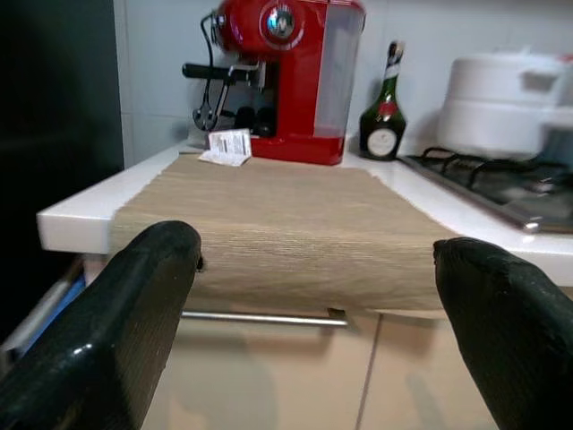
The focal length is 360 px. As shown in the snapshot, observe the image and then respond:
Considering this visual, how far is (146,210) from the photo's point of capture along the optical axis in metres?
0.351

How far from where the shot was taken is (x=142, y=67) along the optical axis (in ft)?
2.687

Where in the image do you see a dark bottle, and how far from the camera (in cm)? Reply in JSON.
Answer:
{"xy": [388, 111], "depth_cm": 75.1}

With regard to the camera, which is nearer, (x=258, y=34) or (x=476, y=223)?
(x=476, y=223)

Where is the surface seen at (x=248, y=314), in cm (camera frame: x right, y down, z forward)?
(-3.5, 10.0, 34.6)

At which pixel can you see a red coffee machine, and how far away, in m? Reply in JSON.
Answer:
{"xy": [286, 81], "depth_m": 0.625}

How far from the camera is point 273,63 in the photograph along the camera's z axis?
2.179 feet

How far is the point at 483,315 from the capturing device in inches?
3.04

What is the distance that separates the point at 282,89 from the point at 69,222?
1.382 ft

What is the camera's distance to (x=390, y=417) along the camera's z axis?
43.1 cm

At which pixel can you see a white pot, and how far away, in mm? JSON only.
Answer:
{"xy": [506, 94], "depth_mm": 613}

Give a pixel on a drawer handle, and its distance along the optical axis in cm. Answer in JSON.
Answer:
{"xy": [260, 318], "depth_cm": 34.4}

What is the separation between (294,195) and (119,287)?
389 mm

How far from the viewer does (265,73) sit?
68.8 centimetres

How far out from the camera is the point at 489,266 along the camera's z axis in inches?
3.01

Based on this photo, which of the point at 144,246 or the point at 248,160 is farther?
the point at 248,160

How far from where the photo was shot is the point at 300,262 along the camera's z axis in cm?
32.5

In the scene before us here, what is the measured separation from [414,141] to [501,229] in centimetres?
52.8

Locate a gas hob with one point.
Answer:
[502,184]

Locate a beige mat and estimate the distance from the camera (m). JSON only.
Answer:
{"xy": [277, 202], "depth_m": 0.416}

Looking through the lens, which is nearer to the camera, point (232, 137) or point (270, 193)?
point (270, 193)

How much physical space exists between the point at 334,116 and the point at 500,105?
0.285 metres

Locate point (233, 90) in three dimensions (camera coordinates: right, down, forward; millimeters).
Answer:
(-118, -275, 831)
